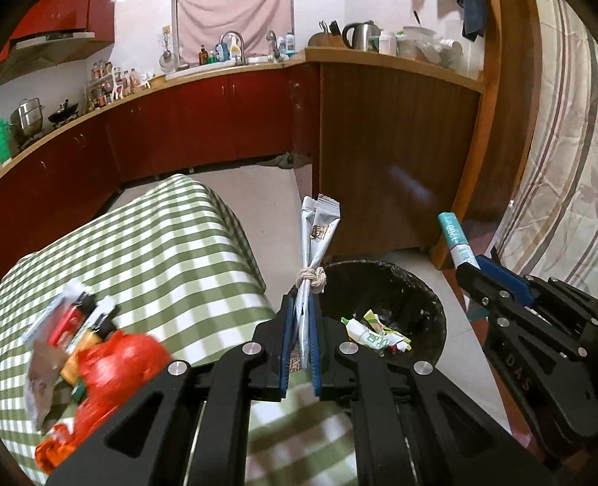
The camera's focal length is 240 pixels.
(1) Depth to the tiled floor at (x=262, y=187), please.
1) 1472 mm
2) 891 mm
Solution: 1
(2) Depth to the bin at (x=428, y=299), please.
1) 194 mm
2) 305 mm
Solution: 2
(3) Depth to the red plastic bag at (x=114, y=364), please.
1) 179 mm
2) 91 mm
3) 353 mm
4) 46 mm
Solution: 2
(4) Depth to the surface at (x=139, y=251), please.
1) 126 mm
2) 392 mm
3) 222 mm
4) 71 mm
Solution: 3
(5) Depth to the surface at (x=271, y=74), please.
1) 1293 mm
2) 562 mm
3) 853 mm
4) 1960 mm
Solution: 1
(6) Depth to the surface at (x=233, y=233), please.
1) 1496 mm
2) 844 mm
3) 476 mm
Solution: 3
